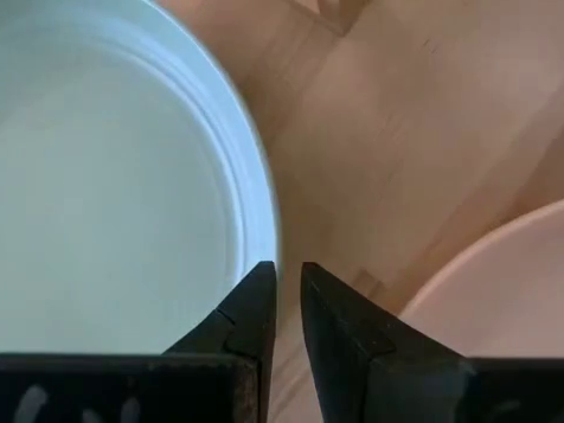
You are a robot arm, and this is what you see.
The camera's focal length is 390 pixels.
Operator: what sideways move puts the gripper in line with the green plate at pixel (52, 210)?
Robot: Probably 9.6cm to the left.
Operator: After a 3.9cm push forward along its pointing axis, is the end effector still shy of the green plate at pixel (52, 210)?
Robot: Yes
